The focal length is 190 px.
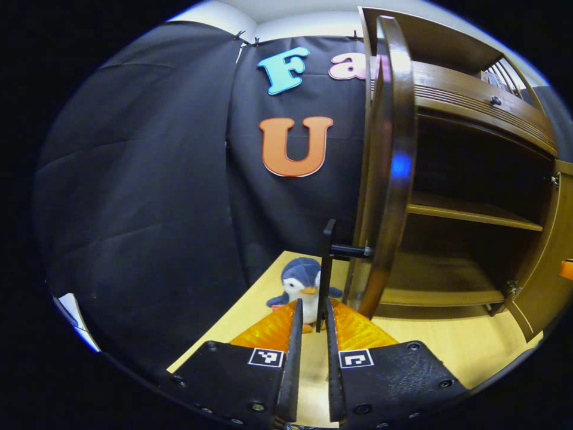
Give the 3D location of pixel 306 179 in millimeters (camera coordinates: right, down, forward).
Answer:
(81, -170, 787)

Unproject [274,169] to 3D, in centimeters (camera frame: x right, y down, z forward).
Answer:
(-5.4, -22.1, 79.8)

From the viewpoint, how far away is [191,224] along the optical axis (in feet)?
2.138

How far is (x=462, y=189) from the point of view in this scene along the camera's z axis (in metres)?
0.447

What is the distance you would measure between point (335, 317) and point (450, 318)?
588 millimetres

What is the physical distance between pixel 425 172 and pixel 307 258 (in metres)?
0.488

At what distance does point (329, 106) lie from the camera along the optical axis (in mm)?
671

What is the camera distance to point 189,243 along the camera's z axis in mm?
648

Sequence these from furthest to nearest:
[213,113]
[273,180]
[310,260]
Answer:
[273,180] > [213,113] > [310,260]

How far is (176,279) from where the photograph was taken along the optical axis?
1.960ft

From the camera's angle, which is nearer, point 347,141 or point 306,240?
point 347,141

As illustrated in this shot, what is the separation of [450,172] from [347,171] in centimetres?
41.3

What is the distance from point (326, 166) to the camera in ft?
2.468

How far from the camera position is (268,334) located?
8.4cm

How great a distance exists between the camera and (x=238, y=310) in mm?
448

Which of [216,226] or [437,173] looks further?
[216,226]

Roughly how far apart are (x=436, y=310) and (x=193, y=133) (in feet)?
3.526

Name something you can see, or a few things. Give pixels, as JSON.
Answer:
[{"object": "thin black bar handle", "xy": [327, 269]}]
